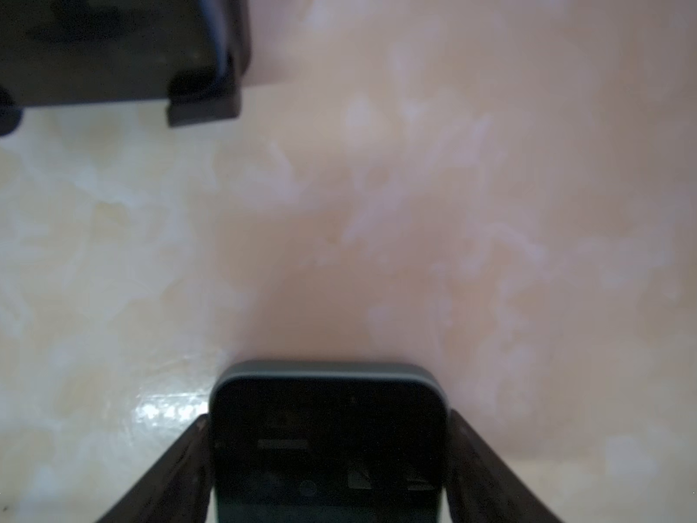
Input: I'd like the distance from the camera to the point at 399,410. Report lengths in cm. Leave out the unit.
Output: 8.7
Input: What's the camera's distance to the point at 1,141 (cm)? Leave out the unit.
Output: 7.7
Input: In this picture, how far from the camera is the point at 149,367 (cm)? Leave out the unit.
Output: 9.0
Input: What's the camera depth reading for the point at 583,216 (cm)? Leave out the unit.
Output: 9.2
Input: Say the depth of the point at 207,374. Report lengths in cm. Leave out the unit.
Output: 9.2
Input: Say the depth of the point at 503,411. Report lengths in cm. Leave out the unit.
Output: 10.0
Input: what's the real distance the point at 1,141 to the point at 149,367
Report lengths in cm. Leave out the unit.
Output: 7.6
